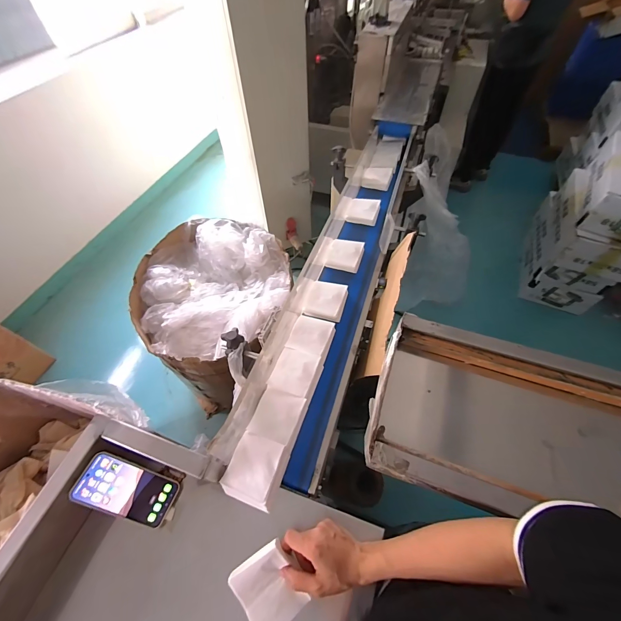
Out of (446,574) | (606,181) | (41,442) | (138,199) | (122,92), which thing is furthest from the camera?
(138,199)

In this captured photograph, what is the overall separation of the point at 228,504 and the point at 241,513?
29 mm

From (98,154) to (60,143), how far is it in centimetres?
24.2

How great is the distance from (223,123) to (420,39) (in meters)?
1.260

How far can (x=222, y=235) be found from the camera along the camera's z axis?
3.976 feet

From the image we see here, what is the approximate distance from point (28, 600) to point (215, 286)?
0.911 metres

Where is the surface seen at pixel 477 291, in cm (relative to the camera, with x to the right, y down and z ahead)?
(125.3, -13.9, 221.8)

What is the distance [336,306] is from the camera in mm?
722

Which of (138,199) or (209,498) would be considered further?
(138,199)

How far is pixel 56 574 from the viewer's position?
0.478 meters

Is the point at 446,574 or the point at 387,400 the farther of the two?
the point at 387,400

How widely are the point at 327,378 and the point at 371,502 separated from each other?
675 millimetres

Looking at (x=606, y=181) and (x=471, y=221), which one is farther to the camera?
(x=471, y=221)

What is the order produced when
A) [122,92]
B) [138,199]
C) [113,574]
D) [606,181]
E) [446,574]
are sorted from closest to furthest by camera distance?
[446,574]
[113,574]
[606,181]
[122,92]
[138,199]

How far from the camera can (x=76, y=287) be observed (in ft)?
6.647

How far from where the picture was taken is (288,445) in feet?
1.812

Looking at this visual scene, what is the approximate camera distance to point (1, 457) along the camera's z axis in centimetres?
81.9

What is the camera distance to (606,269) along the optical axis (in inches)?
52.59

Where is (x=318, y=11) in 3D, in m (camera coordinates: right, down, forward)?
(0.037, -1.562, 1.553)

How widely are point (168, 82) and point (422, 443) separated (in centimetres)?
346.3

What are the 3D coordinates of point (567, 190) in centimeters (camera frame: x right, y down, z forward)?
(134.0, -62.5, 155.2)

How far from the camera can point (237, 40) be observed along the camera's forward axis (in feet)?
3.425

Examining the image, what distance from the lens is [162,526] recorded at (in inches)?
19.73
